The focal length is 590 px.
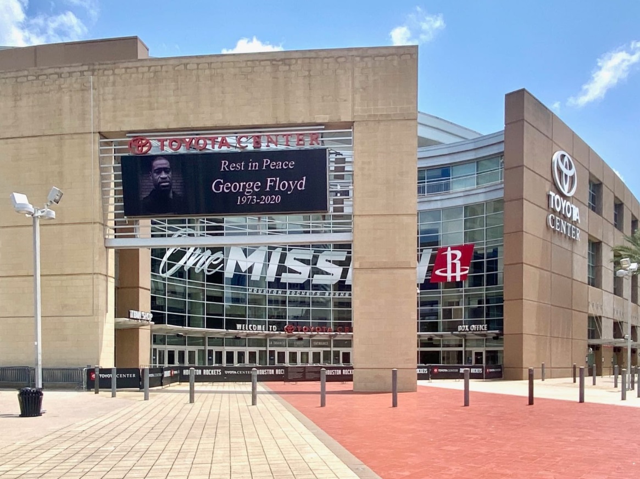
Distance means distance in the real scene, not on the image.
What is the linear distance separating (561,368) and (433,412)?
26957mm

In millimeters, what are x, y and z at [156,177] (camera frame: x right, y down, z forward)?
(-6578, -2503, 23938)

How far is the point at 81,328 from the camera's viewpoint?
916 inches

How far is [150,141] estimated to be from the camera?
24.6m

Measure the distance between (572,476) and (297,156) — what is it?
17262mm

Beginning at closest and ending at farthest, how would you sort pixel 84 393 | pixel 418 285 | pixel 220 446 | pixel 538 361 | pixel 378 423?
1. pixel 220 446
2. pixel 378 423
3. pixel 84 393
4. pixel 538 361
5. pixel 418 285

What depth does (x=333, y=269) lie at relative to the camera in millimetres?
46719

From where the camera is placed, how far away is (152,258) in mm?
35188

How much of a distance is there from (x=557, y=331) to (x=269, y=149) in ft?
81.1

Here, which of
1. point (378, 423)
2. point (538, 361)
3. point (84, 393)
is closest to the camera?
point (378, 423)

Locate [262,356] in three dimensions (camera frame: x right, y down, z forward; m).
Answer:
(-4.28, 8.69, 44.09)

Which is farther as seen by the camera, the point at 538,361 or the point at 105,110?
the point at 538,361

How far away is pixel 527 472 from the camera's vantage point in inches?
320

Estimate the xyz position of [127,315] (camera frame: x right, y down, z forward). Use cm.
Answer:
(-883, 347, 2720)

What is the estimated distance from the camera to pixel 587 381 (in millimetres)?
34281

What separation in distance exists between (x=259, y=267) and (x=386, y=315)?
74.9ft

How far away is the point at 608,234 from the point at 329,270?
75.5 ft

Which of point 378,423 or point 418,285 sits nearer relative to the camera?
point 378,423

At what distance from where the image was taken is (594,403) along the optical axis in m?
18.2

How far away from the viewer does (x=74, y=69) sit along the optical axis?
24.2 metres

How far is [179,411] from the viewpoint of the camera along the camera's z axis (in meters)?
15.1

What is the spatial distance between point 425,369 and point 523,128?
1517cm

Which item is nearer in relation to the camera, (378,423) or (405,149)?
(378,423)
